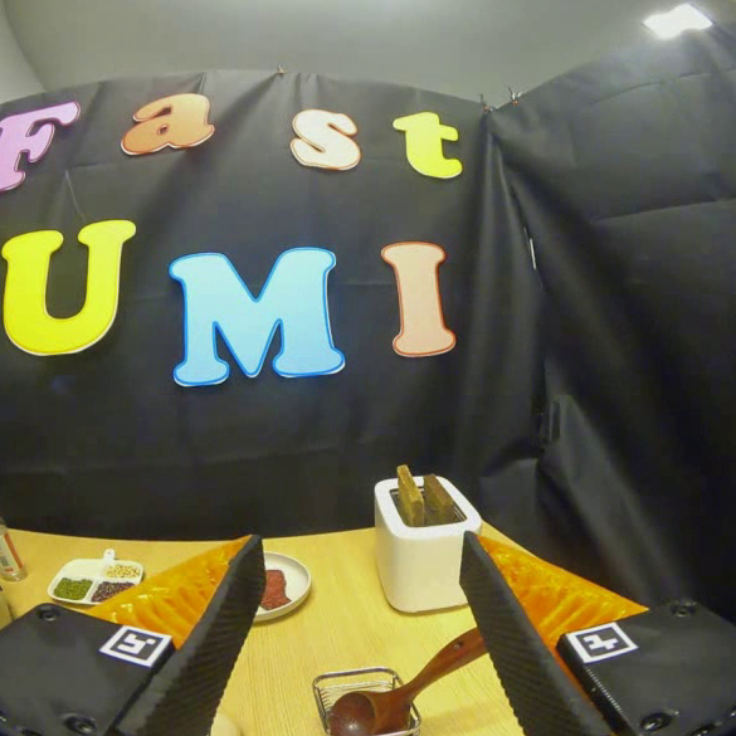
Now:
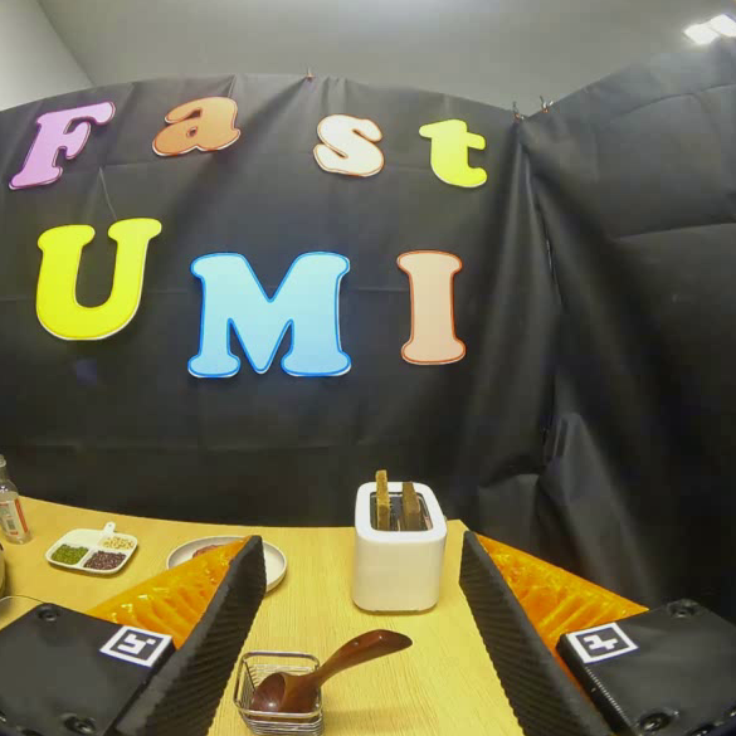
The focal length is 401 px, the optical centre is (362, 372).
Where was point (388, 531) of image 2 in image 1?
[422, 527]
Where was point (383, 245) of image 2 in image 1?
[366, 238]
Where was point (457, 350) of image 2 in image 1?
[447, 340]
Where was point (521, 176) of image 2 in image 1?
[494, 167]
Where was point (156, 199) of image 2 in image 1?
[128, 200]
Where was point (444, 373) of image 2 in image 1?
[436, 364]
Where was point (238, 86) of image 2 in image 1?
[208, 82]
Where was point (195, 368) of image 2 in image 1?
[181, 376]
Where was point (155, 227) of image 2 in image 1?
[128, 229]
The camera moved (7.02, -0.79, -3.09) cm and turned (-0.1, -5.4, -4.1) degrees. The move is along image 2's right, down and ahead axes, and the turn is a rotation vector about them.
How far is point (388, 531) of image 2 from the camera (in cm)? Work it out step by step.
In image 1: (422, 527)
Lens distortion: too large to triangulate
Depth ~ 46.3 cm
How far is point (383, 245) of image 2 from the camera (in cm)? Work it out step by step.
In image 1: (366, 238)
Lens distortion: too large to triangulate
Depth ~ 93.5 cm
